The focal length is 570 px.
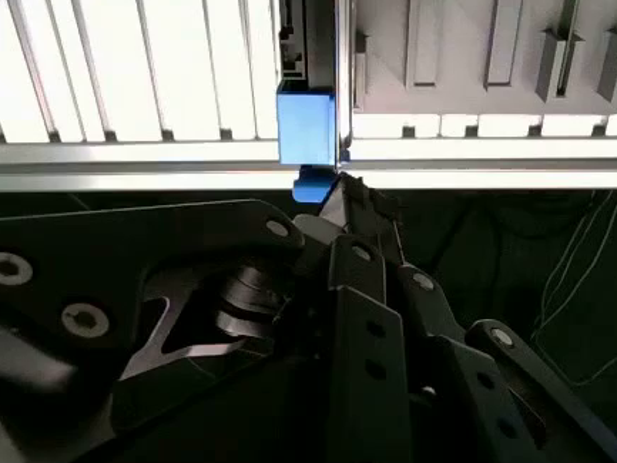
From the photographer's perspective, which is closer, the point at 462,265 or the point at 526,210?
the point at 526,210

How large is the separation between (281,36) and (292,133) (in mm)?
33

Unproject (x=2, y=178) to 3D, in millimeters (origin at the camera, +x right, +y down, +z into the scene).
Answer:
(-219, -37, 405)

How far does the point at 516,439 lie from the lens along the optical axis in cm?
8.1

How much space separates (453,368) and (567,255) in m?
1.419

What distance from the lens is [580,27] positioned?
312 millimetres

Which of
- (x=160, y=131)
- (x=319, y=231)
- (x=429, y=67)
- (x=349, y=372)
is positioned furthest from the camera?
(x=160, y=131)

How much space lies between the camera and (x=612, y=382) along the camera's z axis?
157.5cm

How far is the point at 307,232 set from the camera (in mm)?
133

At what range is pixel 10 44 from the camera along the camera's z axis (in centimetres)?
35.8

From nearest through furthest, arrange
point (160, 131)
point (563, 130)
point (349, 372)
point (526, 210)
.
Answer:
point (349, 372), point (563, 130), point (160, 131), point (526, 210)

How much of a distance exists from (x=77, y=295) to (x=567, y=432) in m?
0.087

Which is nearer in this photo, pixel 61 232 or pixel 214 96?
pixel 61 232

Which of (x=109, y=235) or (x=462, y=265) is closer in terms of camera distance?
(x=109, y=235)

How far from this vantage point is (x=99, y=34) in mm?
350

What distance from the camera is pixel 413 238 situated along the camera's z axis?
1.371 m

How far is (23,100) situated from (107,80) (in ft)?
0.203

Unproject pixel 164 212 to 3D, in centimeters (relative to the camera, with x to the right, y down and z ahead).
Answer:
(-2.6, -0.3, 10.2)

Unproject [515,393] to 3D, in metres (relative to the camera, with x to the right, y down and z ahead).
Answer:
(0.040, 0.031, 0.107)

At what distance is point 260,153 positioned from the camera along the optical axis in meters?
0.382

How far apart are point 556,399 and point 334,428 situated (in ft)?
0.187

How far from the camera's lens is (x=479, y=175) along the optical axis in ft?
1.235

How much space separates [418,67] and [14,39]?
249 millimetres
